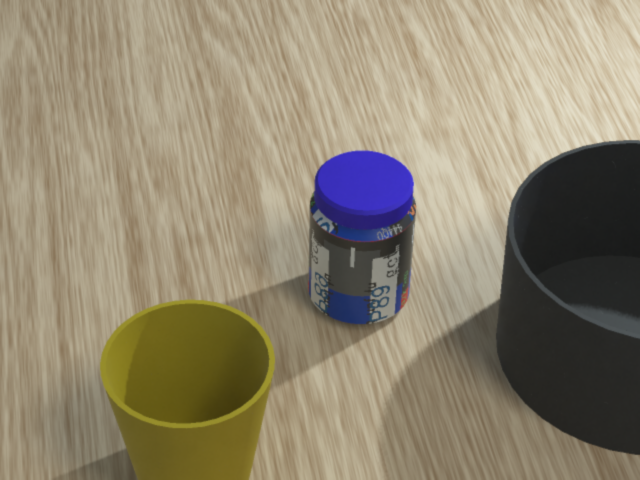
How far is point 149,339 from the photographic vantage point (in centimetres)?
81.1

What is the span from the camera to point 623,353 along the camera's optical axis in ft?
2.613

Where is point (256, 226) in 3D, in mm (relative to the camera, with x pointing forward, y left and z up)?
(985, 42, 9)

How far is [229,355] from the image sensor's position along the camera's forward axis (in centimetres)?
82.0

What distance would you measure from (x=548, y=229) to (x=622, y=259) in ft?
0.215

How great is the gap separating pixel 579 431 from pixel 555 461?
23 millimetres

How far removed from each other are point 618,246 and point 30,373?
0.378 metres

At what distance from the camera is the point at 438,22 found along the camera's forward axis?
1163 mm

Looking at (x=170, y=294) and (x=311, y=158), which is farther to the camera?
(x=311, y=158)

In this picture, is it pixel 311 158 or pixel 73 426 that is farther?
pixel 311 158

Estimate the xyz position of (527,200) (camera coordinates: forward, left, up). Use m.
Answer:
(0.887, -0.123, 0.023)

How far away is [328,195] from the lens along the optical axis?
0.865 m

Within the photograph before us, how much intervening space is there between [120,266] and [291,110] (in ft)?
0.645

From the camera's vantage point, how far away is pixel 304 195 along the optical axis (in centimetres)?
100.9

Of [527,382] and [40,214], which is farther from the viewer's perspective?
[40,214]

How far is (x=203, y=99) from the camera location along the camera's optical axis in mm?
1085

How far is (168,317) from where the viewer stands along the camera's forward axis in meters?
0.810
